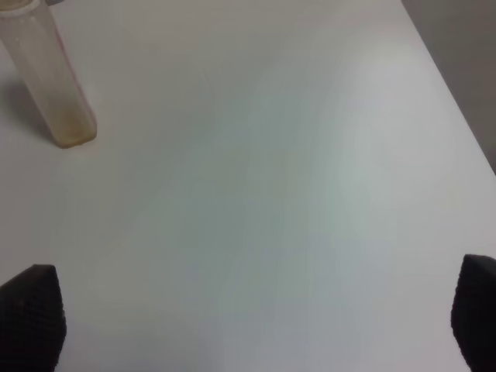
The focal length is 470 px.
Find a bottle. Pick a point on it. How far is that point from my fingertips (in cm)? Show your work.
Where the fingertips would meet: pixel (259, 304), depth ≈ 12.0 cm
Bottle: pixel (29, 36), depth ≈ 36.2 cm
Ahead = object depth - fingertip depth = 36.2 - 12.0 = 24.2 cm
Right of the fingertips ≈ -16.9 cm
Down from the fingertips ≈ -14.4 cm
Distance = sqrt(ahead^2 + right^2 + down^2) = sqrt(24.2^2 + (-16.9)^2 + (-14.4)^2) = 32.8 cm
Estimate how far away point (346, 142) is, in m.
0.460
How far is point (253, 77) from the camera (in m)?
0.520
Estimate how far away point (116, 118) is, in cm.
48.0
